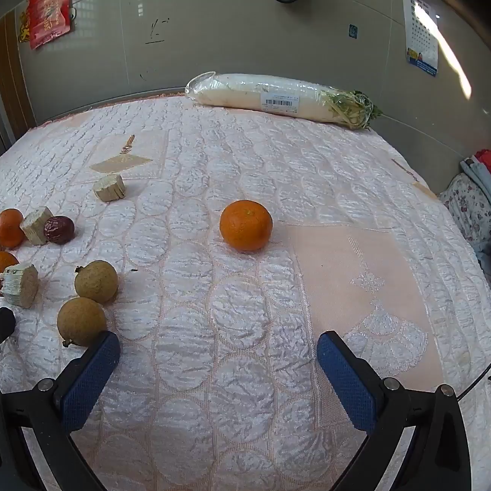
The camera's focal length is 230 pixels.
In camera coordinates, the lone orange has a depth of 5 inches.
